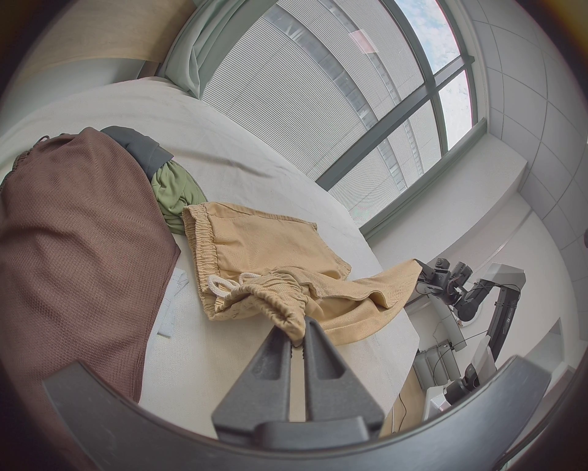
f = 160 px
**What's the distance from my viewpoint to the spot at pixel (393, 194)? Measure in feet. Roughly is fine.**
6

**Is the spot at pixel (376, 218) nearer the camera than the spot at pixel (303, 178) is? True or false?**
false

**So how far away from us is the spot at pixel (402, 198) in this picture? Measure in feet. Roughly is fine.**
6

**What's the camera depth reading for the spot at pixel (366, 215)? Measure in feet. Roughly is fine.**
6

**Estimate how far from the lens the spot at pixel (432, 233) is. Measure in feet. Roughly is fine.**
5

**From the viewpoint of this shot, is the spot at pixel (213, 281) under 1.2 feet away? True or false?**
true

